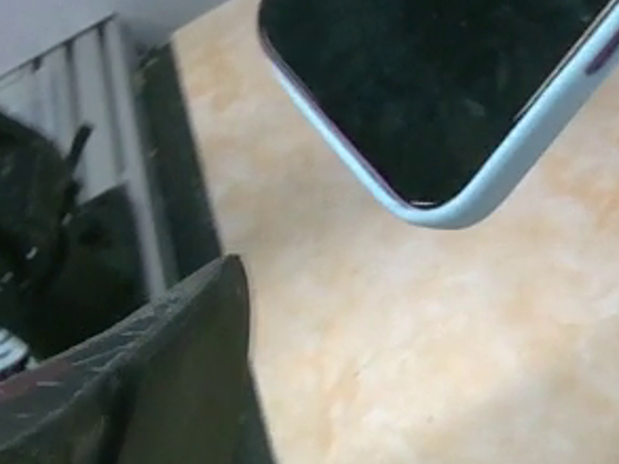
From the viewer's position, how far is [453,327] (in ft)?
1.491

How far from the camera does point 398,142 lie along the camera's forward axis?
17.5 cm

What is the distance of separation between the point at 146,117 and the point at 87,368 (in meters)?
0.607

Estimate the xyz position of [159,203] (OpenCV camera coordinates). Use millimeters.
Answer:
(-93, -20, 619)

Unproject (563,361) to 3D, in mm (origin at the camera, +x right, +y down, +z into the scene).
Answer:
(117, 60, 415)

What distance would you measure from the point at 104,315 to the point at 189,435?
0.429m

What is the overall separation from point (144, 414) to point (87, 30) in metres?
0.719

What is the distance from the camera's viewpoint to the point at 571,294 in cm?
43.2

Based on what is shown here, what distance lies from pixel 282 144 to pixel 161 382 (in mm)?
490

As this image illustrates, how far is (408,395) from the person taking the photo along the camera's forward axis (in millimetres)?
446

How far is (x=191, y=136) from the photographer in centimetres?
65.1

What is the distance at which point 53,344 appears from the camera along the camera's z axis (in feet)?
1.737

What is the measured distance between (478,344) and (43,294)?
0.224 meters

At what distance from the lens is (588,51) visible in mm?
152

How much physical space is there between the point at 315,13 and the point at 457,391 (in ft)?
0.918

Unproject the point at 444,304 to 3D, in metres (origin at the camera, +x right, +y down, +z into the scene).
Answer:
(0.070, 0.037, 0.464)

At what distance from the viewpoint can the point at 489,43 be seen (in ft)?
0.541

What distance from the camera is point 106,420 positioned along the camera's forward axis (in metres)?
0.094
